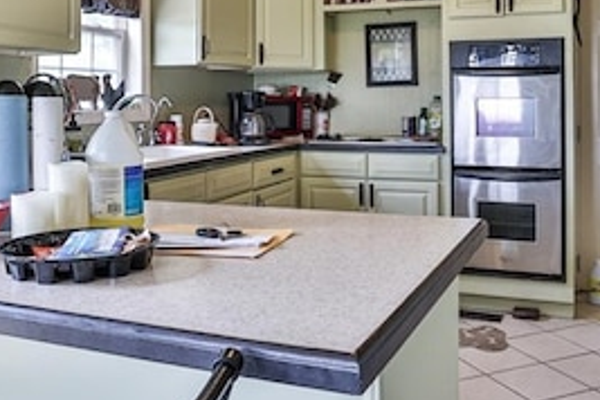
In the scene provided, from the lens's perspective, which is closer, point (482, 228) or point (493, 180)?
point (482, 228)

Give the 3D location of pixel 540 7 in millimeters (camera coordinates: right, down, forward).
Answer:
(1306, -1049, 3599)

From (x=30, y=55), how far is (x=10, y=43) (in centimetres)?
41

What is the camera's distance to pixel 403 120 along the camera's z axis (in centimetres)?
452

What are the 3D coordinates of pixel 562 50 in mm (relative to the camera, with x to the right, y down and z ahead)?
(1406, -806, 3572)

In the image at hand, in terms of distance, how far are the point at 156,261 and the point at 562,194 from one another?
2.97 m

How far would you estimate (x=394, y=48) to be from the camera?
446cm

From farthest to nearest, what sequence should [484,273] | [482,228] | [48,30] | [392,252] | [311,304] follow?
[484,273], [48,30], [482,228], [392,252], [311,304]

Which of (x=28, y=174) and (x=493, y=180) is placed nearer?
(x=28, y=174)

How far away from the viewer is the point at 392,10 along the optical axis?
4348 millimetres

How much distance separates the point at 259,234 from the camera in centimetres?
144

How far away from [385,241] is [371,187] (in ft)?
8.82

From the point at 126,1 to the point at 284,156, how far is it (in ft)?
4.04

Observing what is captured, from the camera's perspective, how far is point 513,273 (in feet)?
12.7

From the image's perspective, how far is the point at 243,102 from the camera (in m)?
4.42

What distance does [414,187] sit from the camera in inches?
156

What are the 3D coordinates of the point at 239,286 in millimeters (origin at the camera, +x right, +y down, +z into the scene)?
(-93, 127, 1058)

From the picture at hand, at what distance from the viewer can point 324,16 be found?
440 cm

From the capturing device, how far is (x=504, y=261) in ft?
12.7

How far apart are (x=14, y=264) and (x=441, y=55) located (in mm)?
3659

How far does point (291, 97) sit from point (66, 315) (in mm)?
3642

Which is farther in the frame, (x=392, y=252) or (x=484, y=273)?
(x=484, y=273)

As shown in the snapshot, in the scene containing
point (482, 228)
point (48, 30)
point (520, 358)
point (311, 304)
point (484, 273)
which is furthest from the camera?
point (484, 273)
